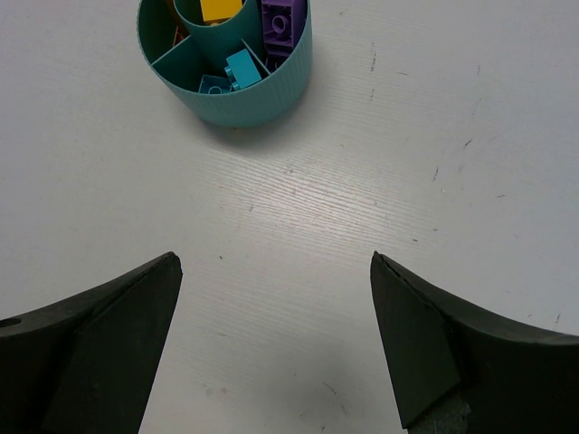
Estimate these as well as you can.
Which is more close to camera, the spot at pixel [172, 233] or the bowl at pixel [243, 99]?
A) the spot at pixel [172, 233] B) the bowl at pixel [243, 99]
B
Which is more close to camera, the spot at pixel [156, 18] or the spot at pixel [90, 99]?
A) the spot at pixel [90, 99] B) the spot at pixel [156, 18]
B
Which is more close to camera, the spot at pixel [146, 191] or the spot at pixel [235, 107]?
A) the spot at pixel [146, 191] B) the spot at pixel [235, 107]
B
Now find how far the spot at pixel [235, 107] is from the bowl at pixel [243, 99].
0.013 m.
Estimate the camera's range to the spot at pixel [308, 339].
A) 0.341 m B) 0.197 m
A
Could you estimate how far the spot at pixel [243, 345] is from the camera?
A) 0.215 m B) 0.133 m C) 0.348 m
C
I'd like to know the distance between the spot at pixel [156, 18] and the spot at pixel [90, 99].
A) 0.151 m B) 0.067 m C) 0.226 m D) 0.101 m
A
